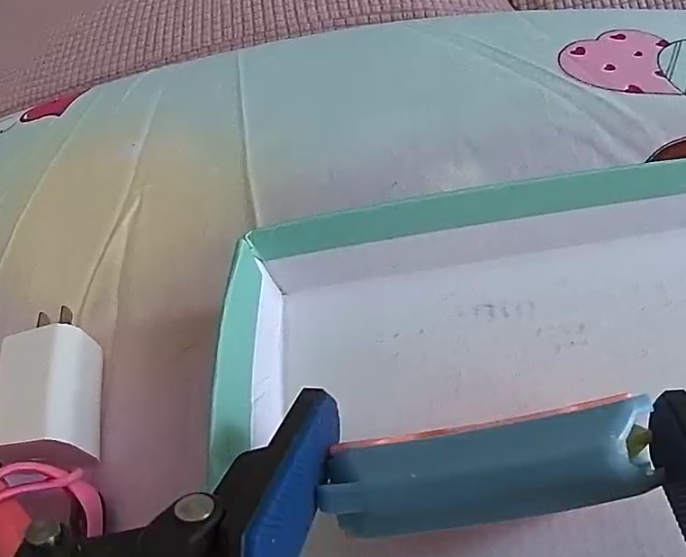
Is the white charger plug at (47, 394) or is the spot at (214, 443) the farther one from the camera?
the white charger plug at (47, 394)
What is the distance between the camera and the spot at (671, 377)?
134 mm
Compute the norm of the vector from the spot at (214, 443) to the white charger plug at (47, 394).
73 mm
